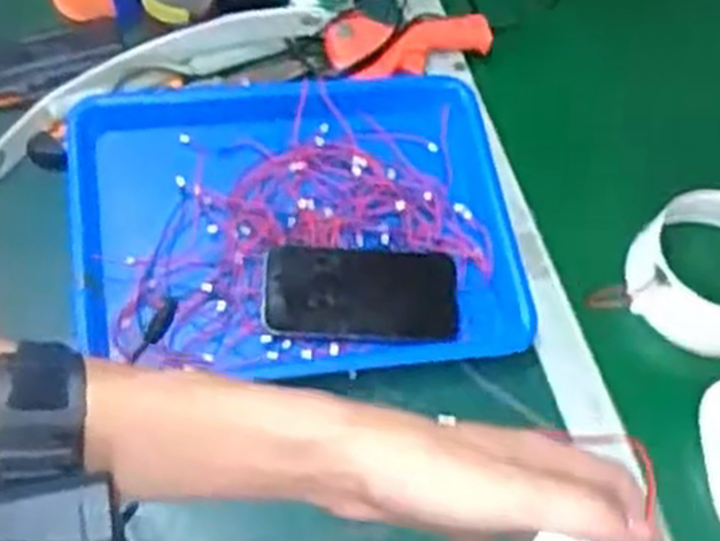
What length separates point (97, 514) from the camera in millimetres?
379

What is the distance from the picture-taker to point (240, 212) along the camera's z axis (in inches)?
31.57

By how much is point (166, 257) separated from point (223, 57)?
0.22 metres

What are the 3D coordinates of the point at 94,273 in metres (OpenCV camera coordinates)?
(-0.193, 0.002, 0.750)

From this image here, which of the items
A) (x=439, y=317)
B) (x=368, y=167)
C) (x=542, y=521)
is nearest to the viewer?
(x=542, y=521)

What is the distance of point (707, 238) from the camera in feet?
2.92

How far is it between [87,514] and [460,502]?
140 mm

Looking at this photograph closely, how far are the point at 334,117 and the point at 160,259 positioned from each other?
18.6 cm

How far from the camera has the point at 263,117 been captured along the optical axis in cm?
83.7

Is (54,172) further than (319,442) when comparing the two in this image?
Yes

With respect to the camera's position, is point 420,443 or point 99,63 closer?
point 420,443

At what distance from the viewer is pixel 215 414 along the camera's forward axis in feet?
1.36

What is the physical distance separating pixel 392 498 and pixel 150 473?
0.10m

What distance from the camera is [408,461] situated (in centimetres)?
41.1

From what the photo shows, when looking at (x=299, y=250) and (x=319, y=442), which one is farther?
(x=299, y=250)

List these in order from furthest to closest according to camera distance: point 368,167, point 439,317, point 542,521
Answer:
point 368,167 > point 439,317 > point 542,521

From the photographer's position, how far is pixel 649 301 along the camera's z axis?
2.688 feet

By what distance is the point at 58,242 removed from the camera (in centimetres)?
86.8

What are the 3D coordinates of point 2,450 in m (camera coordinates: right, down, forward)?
(-0.136, 0.068, 0.393)

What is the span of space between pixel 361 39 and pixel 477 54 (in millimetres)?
109

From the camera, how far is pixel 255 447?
0.41 meters

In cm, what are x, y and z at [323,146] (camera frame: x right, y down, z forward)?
(-3.0, -10.0, 84.0)

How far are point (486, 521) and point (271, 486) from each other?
86 millimetres
